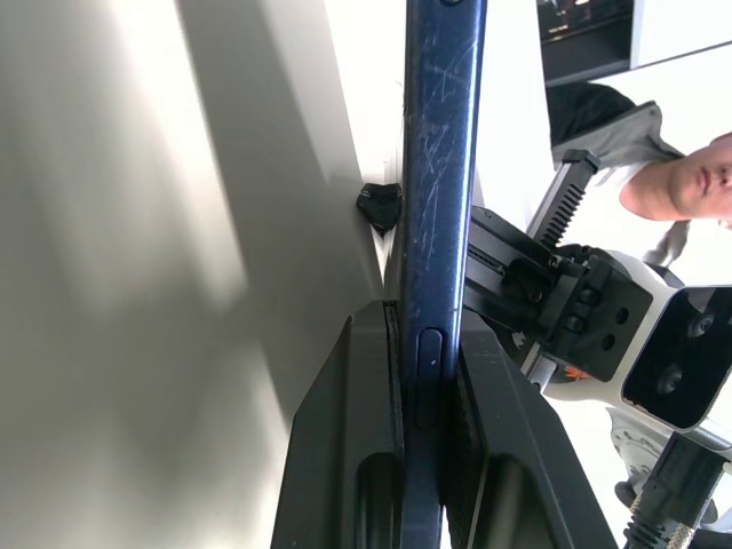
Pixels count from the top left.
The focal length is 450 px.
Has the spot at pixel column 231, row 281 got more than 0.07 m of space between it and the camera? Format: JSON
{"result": true}
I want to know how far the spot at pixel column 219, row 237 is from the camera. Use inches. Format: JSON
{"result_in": 3.6}
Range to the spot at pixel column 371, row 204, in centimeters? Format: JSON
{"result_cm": 13.9}
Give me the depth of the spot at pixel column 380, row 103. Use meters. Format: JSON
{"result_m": 0.161}
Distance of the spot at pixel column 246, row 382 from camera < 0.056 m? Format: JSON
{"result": false}
